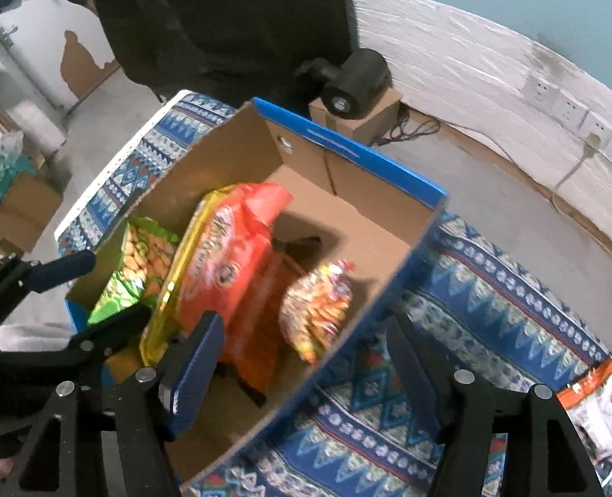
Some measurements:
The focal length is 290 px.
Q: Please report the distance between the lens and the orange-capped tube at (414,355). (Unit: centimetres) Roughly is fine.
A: no orange-capped tube in view
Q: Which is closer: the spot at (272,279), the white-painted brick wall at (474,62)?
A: spot at (272,279)
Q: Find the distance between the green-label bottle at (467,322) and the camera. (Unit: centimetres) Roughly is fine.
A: not in this picture
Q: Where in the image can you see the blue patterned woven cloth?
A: (484,316)
